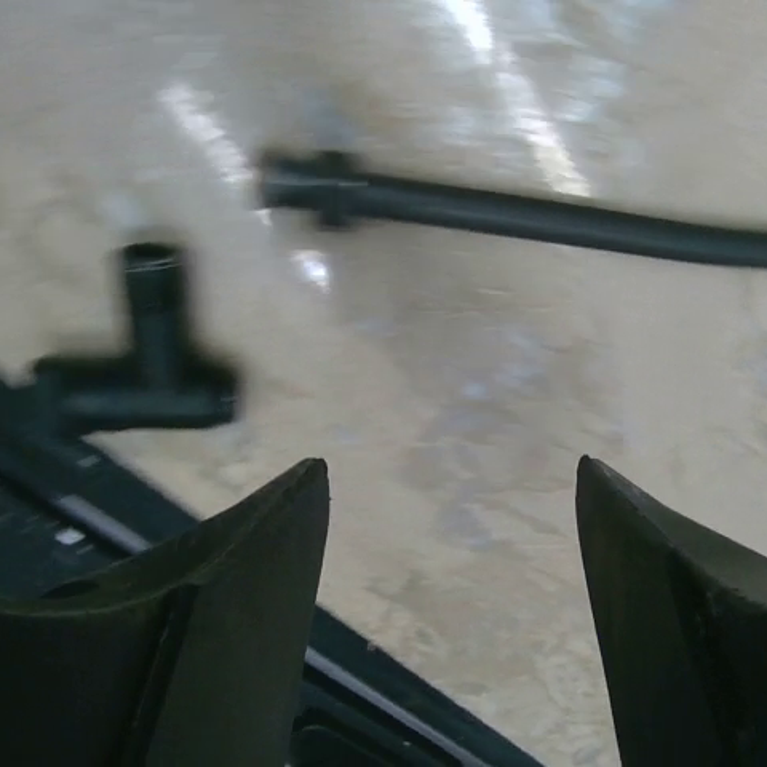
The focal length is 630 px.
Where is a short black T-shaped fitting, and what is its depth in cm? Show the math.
Location: (154, 387)
Opposite edges: (128, 247), (137, 427)
Size in the image = sqrt((137 - 128)^2 + (427 - 247)^2) = 180 px
Physical size ≈ 5.9 cm
Depth = focal length * physical size / size in the image = 630 * 5.9 / 180 = 20.6 cm
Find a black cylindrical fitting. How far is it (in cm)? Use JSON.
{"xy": [325, 184], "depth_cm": 17.7}
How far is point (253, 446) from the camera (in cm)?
24.6
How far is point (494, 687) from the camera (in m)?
0.360
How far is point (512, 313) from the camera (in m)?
0.232
